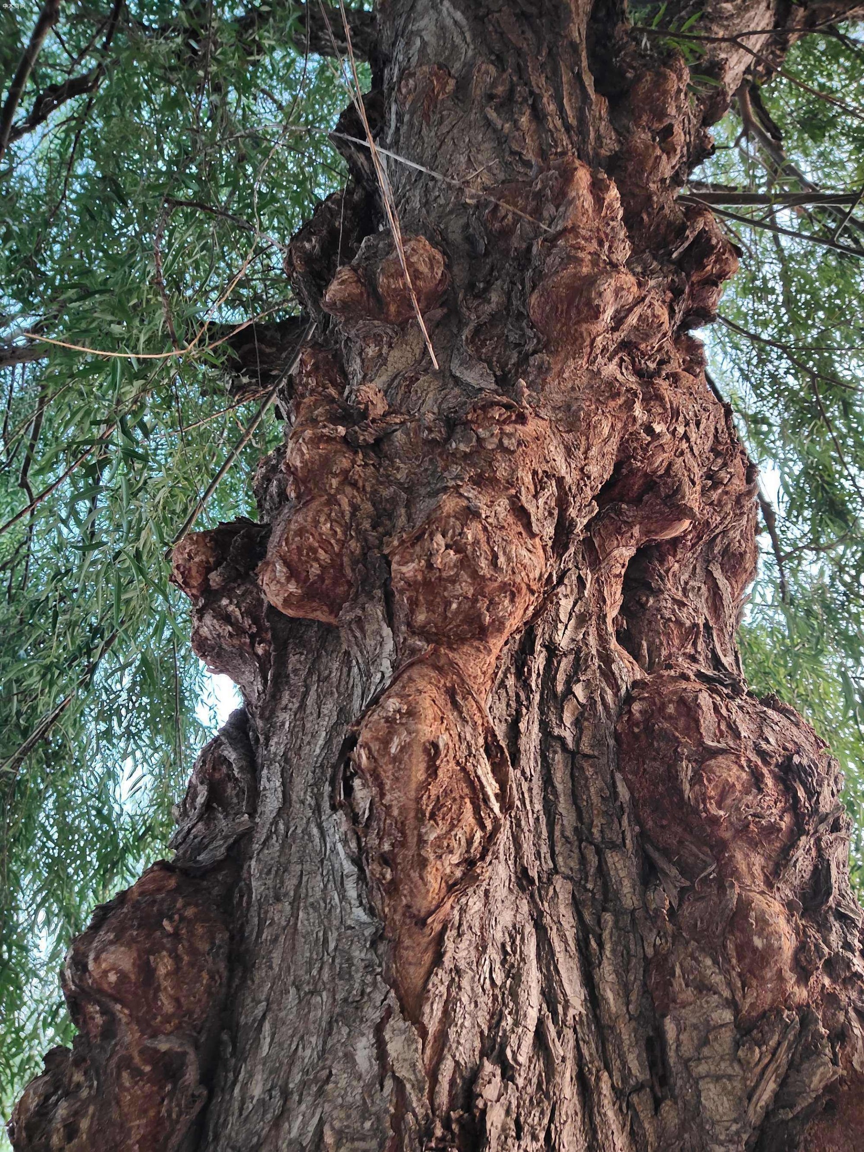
[request] Estimate, in the real 3D scene, the distance from the surface at x=493, y=343 to the knot on trunk near x=425, y=805.
[reply] Just about 0.72 metres.
[request] How far away from the viewer does the knot on trunk near x=425, y=805 sit?
[reply] About 1.19 metres.
[request] The surface at x=493, y=421 vs the surface at x=492, y=965: is the first one farther from the camera?
[reply] yes
[request] Does the camera see the surface at x=493, y=343 at a greater distance than the surface at x=298, y=962?
[reply] yes
[request] Estimate the true distance between the surface at x=298, y=962 and the surface at x=492, y=965.
[reply] Best guess: 0.21 metres.
